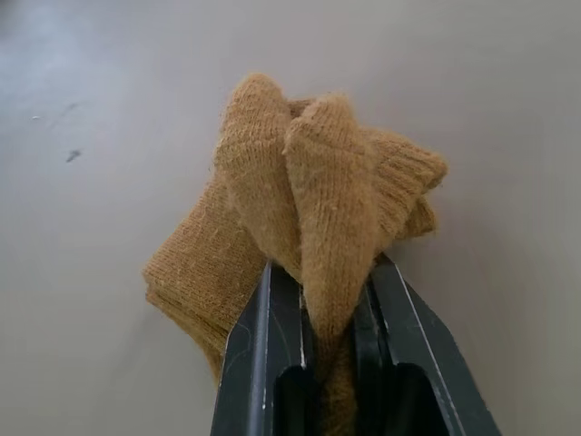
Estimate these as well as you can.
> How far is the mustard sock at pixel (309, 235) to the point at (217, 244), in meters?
0.040 meters
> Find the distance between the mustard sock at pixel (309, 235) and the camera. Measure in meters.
0.066 meters
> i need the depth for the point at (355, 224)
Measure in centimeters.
6.5 centimeters
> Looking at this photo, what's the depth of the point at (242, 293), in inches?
3.7 inches
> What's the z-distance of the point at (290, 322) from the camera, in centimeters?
6.1 centimeters
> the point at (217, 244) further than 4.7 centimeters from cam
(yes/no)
yes
